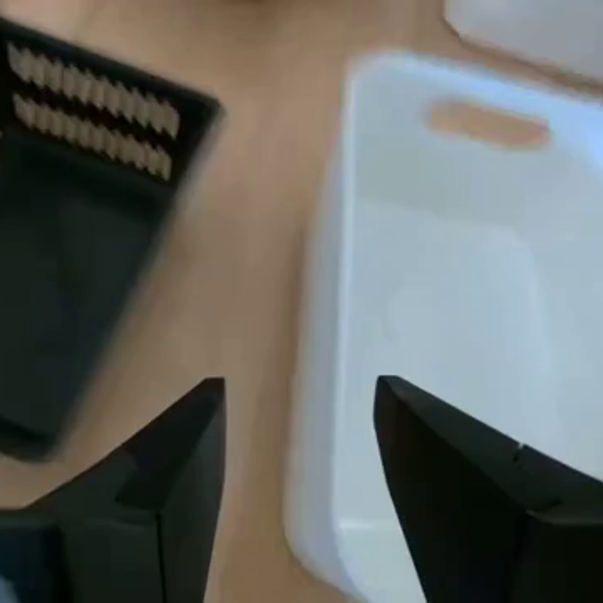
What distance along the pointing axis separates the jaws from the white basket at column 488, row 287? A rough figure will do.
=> About 16 centimetres
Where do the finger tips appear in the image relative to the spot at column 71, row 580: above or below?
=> Above
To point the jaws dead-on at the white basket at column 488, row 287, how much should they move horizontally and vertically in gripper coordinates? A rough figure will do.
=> Right: 11 centimetres / down: 3 centimetres
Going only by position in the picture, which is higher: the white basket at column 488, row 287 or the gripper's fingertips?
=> The white basket at column 488, row 287
